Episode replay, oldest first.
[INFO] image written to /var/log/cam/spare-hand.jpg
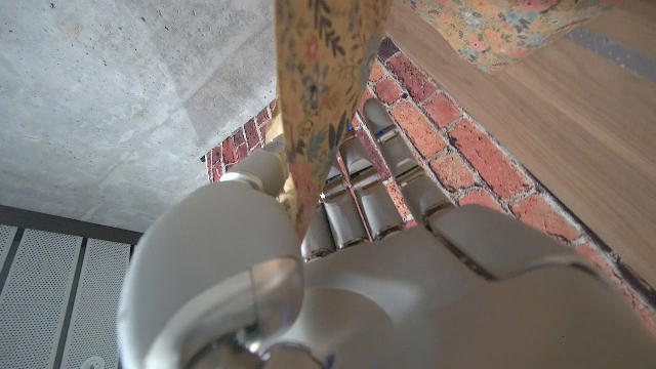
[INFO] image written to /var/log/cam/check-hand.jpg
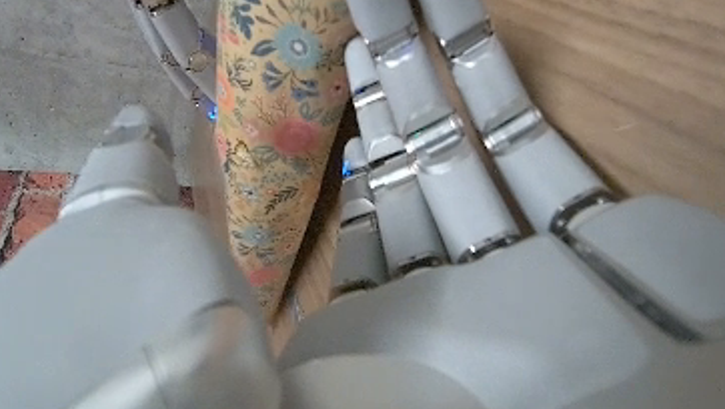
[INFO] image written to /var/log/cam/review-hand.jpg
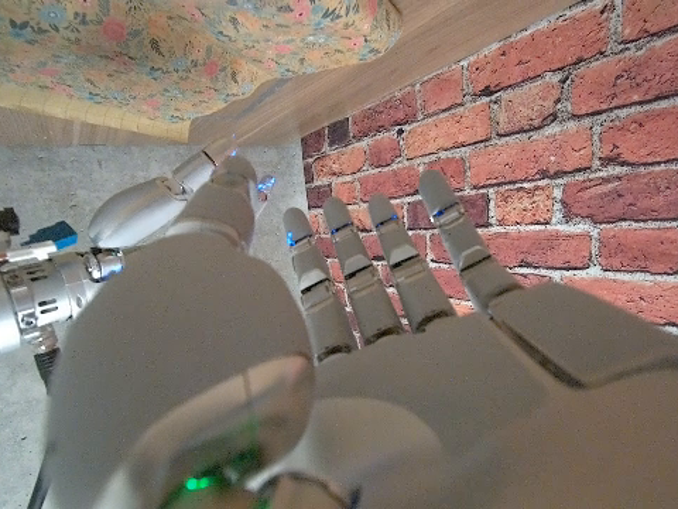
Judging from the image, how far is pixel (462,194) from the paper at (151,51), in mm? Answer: roughly 515 millimeters
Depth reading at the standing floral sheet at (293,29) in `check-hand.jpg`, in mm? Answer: roughly 166 millimeters
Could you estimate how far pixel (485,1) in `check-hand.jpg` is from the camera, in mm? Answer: roughly 170 millimeters
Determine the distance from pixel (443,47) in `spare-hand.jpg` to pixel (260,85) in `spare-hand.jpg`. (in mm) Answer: roughly 698 millimeters
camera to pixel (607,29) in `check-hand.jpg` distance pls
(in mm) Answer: roughly 126 millimeters
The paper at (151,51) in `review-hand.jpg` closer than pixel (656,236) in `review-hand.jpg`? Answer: yes
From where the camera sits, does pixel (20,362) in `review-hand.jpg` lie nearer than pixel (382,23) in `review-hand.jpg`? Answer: no
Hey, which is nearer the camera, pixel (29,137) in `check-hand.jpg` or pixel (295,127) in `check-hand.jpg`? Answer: pixel (295,127) in `check-hand.jpg`
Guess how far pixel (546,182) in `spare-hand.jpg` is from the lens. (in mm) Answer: roughly 416 millimeters
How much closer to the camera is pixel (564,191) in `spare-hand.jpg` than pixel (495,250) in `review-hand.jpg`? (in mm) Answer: 188 millimeters
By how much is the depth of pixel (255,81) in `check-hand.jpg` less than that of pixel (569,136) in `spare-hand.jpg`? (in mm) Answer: 132 millimeters
